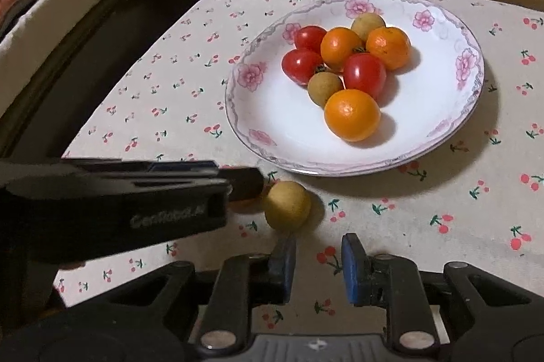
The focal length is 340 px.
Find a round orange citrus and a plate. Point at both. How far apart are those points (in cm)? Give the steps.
Round orange citrus: pixel (340, 42), depth ≈ 24.1 cm
Plate: pixel (428, 99), depth ≈ 22.5 cm
Gap across the image ≈ 7.6 cm
Depth gap = 24.1 - 22.5 = 1.6 cm
Distance = √(gap across the image² + depth gap²) = √(7.6² + 1.6²) = 7.8 cm
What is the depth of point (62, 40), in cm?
32.5
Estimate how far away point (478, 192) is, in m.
0.19
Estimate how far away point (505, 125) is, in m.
0.21
